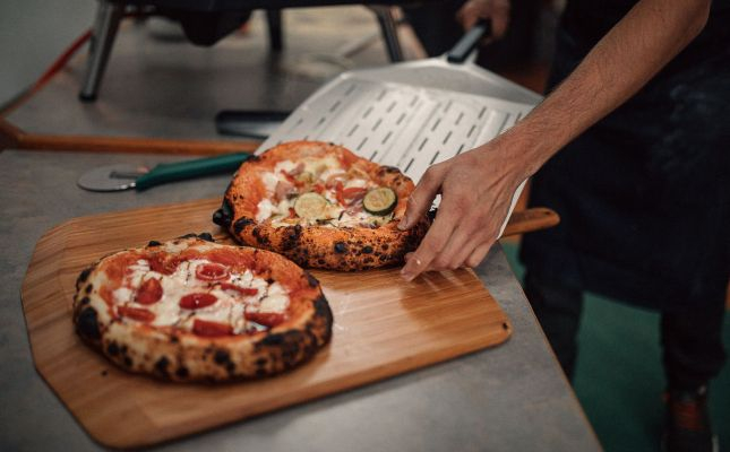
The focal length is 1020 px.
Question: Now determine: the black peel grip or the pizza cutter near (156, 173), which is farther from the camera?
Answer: It would be the black peel grip.

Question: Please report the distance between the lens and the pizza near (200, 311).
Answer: Roughly 3.3 feet.

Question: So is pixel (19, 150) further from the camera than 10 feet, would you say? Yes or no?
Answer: no

